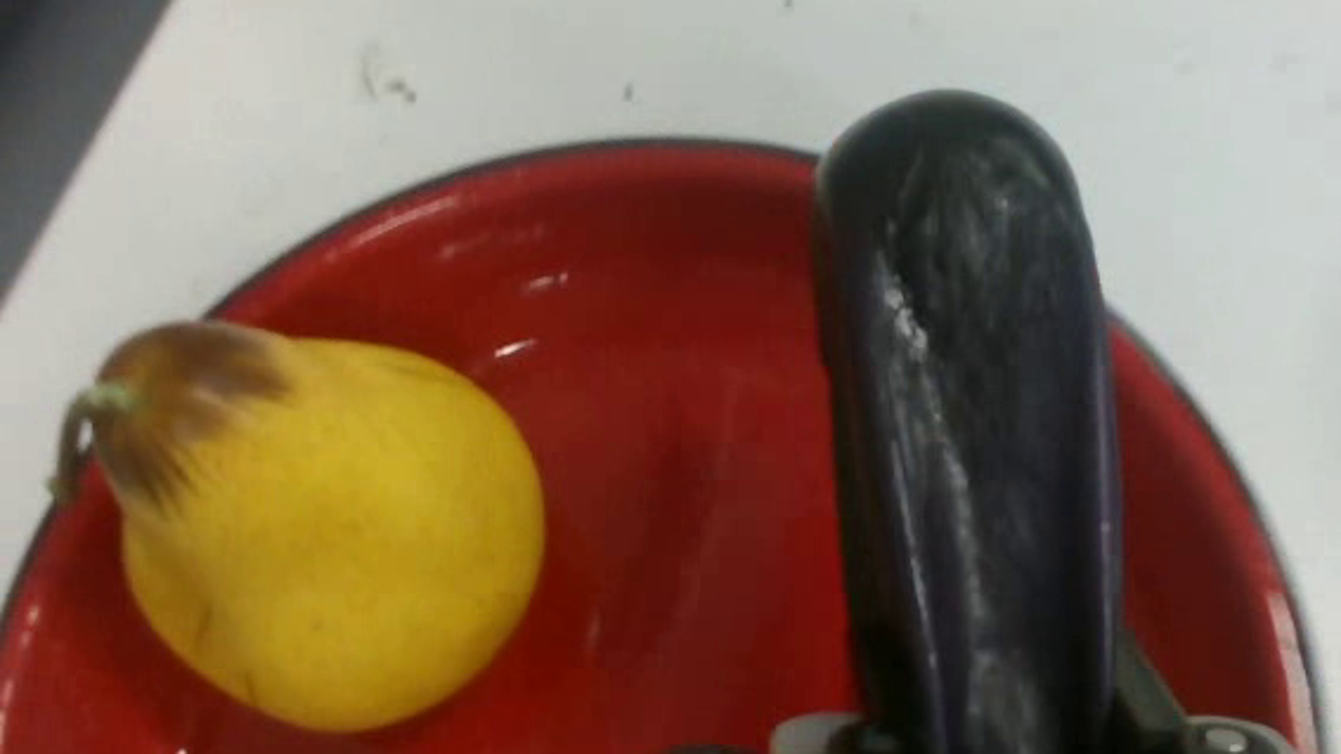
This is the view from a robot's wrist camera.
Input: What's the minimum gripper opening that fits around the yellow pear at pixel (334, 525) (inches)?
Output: It measures about 4 inches.
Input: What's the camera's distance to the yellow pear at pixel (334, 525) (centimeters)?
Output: 26 centimeters from the camera.
